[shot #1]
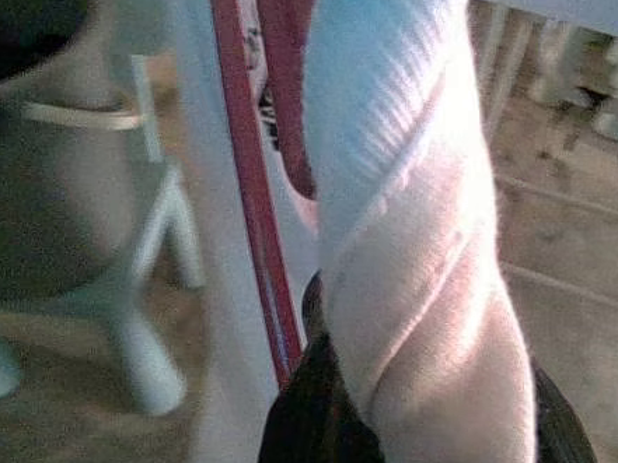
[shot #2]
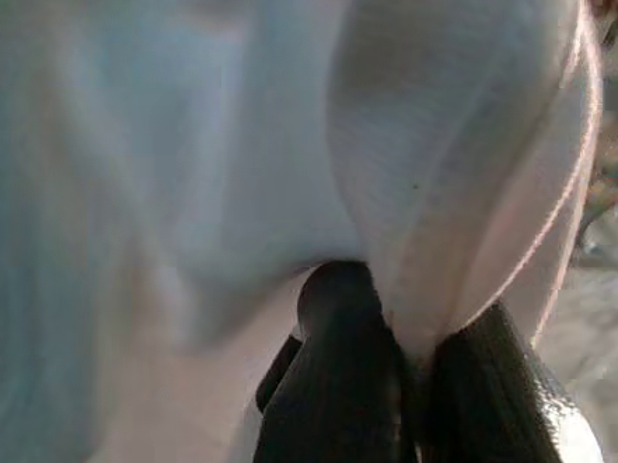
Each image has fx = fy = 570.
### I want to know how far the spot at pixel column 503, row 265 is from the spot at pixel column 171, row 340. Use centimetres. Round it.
About 8 cm

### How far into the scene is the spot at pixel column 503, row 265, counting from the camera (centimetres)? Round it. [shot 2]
About 6 cm

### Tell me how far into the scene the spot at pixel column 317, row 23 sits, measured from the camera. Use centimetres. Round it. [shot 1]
About 6 cm

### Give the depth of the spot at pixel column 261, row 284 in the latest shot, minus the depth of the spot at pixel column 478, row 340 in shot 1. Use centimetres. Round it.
4 cm

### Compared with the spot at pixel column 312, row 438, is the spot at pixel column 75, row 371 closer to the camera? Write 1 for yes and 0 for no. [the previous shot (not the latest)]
0

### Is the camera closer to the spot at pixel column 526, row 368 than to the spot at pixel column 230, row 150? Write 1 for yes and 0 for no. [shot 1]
1

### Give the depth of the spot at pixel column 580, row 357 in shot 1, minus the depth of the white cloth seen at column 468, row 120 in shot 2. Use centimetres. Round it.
91 cm

